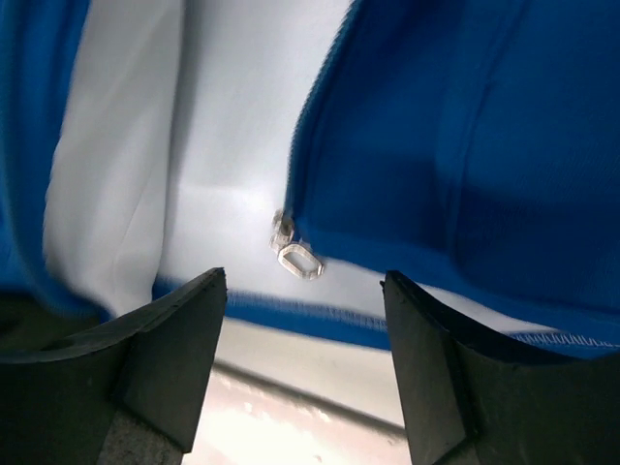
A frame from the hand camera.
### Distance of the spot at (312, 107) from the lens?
That's 6.2 inches.

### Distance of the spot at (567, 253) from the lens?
That's 5.9 inches.

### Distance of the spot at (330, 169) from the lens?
That's 6.6 inches.

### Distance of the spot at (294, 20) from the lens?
That's 5.8 inches.

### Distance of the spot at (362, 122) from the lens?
That's 6.1 inches.

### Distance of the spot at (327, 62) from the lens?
That's 5.8 inches.

